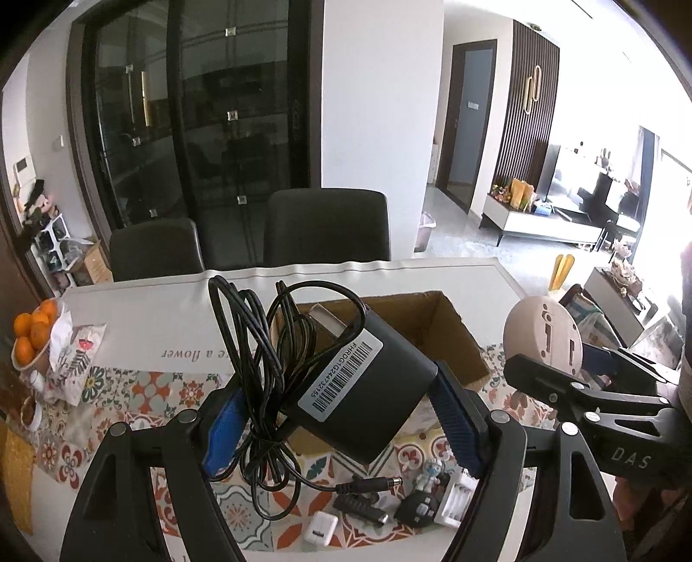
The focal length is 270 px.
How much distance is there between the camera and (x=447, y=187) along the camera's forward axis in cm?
334.3

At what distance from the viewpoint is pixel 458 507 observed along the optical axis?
0.247 meters

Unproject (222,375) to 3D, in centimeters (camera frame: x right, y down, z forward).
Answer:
(-21.1, 14.2, 41.3)

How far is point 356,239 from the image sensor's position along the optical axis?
79.5 cm

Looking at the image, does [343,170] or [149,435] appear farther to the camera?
[343,170]

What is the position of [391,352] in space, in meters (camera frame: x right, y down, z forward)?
(0.018, 0.022, 0.098)

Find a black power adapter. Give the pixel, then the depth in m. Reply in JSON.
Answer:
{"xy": [368, 389], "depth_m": 0.093}

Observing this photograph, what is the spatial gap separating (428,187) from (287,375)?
12.504ft

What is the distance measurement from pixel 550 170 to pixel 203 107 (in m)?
3.214

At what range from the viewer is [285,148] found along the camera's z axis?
1.252m

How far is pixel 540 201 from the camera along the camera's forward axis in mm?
2043

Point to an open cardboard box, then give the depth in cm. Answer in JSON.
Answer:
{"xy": [459, 329], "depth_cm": 32.5}

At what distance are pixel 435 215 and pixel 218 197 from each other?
2192 mm

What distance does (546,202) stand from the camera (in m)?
2.250

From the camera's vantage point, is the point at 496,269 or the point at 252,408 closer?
the point at 252,408

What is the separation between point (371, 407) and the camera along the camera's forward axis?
92mm

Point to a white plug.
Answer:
(320, 528)

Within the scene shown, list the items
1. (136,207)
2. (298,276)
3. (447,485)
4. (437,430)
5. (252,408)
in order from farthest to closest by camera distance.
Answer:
(136,207) > (298,276) > (437,430) > (447,485) > (252,408)

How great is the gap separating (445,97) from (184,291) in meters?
3.693

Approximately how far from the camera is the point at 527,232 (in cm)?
213.7

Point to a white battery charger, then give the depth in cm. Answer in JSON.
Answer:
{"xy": [456, 504], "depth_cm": 25.0}

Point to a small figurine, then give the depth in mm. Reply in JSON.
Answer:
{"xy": [433, 476], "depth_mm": 282}
